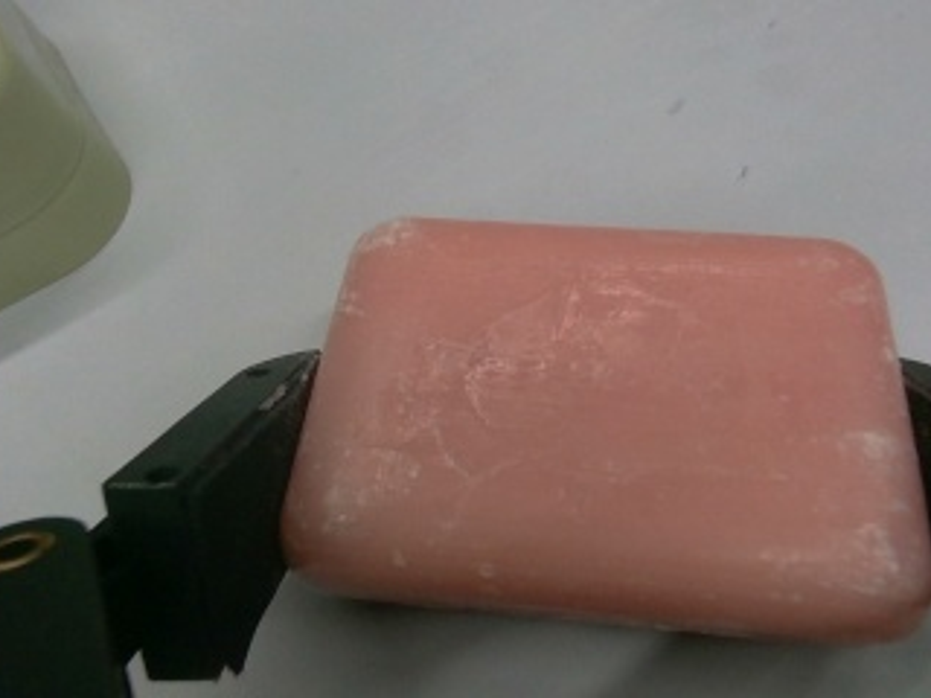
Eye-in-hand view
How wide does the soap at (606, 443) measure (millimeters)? Best guess: 45 millimeters.
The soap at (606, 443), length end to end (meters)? I'd say 0.068 meters.
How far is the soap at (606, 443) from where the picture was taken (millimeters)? 69 millimeters from the camera.
